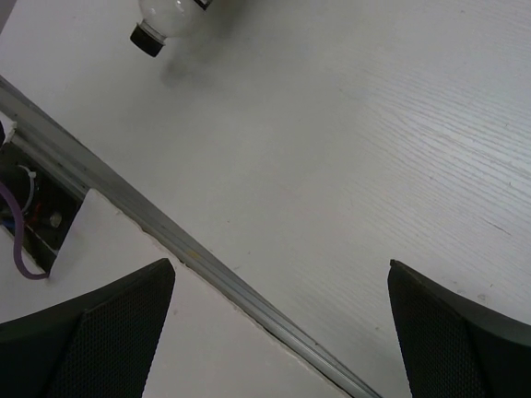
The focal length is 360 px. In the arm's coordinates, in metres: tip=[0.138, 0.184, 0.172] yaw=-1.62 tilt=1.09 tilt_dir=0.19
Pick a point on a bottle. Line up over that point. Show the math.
Bottle: pixel (167, 17)
Going straight down, the gripper lands at: (367, 275)
Offset right in the image ≈ -0.177 m
Offset up in the image ≈ 0.249 m
Image right, in the arm's axes = (cos(yaw), sin(yaw)) = (cos(-1.62), sin(-1.62)) = (-0.049, -0.999)
Image up, in the arm's axes = (-sin(yaw), cos(yaw)) = (0.999, -0.049)
Move = offset right × image right + offset up × image up = -0.177 × (-0.049, -0.999) + 0.249 × (0.999, -0.049) = (0.257, 0.165) m
Target = tip + move = (0.138, 0.184) + (0.257, 0.165) = (0.395, 0.349) m
Length of the move = √(0.257² + 0.165²) = 0.305 m
Lined up before the move (within 0.02 m)? 0.305 ≥ 0.02, so no
